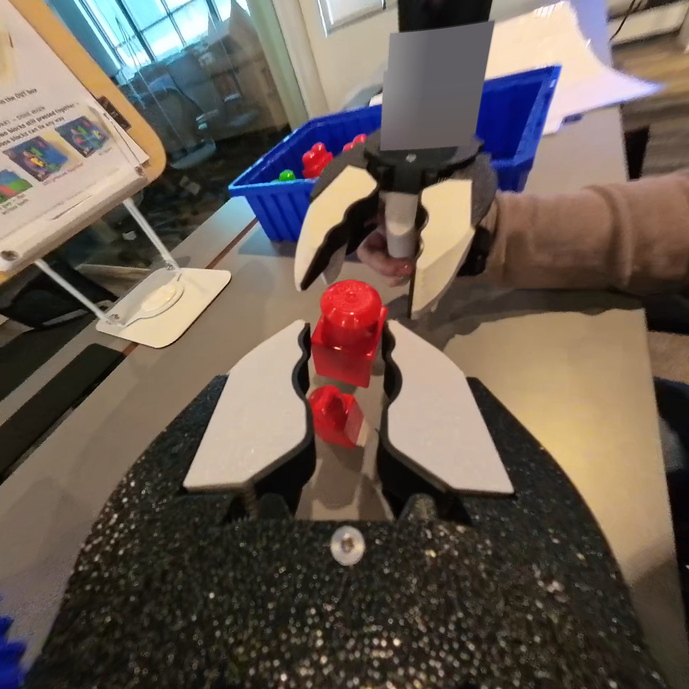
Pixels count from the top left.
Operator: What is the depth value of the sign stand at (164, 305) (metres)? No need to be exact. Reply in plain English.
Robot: The depth of the sign stand at (164, 305) is 0.47 m.
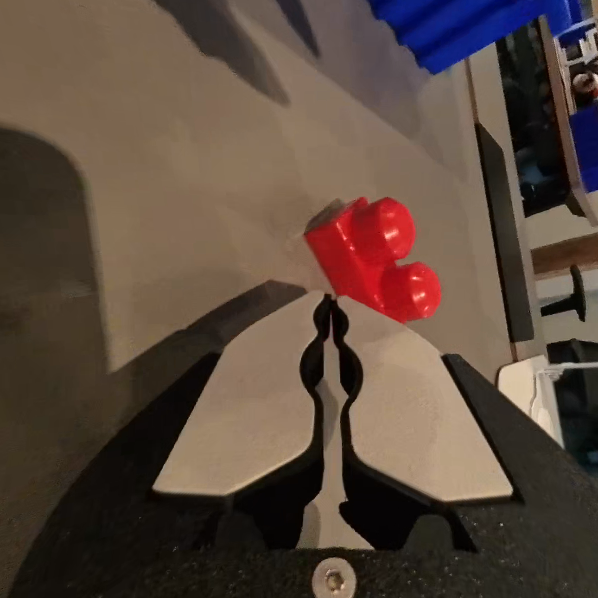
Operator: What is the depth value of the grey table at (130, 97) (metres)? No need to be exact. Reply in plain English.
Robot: The depth of the grey table at (130, 97) is 0.13 m.
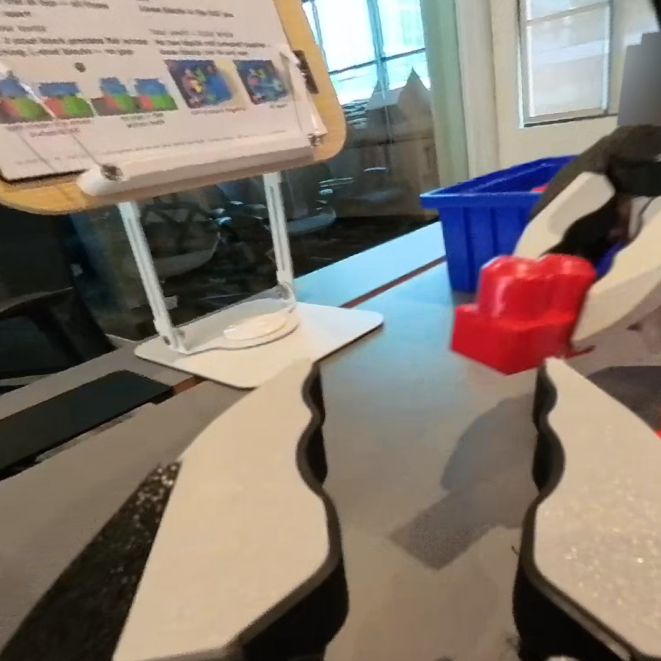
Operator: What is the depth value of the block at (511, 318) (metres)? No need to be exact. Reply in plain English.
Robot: The depth of the block at (511, 318) is 0.18 m.
